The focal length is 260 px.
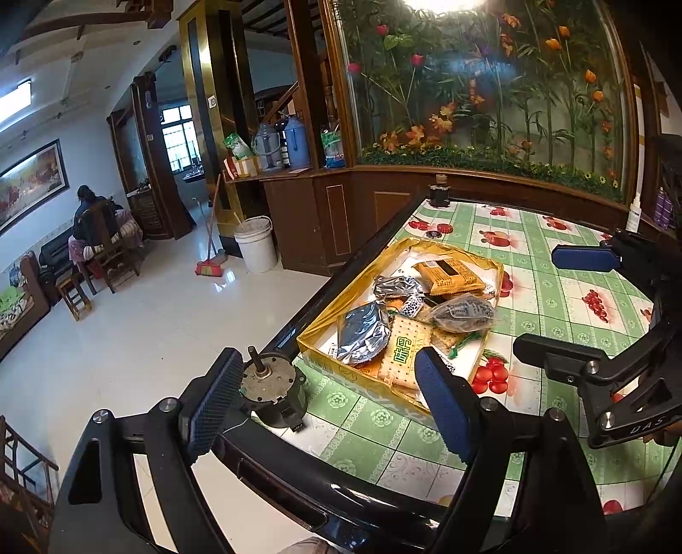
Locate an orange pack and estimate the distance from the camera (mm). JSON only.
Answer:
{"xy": [448, 275], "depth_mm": 327}

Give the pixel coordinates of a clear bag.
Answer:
(463, 313)

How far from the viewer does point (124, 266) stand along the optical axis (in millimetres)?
2487

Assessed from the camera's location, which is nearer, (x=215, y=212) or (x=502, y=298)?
(x=502, y=298)

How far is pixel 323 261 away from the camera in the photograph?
181.3 cm

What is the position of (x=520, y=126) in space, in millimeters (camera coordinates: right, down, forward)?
(1026, -818, 939)

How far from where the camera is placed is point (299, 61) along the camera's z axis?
3.985 feet

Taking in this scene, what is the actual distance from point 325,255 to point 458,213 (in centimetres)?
119.2

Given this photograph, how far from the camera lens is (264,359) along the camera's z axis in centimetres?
25.4

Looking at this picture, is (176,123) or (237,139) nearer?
(237,139)

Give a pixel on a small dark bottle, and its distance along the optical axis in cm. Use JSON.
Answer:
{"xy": [439, 196], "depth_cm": 69.4}

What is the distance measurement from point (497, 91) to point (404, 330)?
1.439 m

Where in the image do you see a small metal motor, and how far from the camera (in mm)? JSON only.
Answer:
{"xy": [271, 386], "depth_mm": 225}

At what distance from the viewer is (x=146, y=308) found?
188.2 centimetres

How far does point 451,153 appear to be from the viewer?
122.6cm

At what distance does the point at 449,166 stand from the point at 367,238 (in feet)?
2.373

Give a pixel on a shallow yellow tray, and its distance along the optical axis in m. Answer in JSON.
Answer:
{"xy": [324, 365], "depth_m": 0.273}

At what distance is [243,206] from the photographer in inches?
80.85

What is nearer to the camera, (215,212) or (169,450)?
(169,450)

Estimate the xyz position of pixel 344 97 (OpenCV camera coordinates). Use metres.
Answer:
(0.095, -1.078, 1.284)

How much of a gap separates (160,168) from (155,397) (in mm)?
3065

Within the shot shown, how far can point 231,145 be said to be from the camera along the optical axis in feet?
5.687
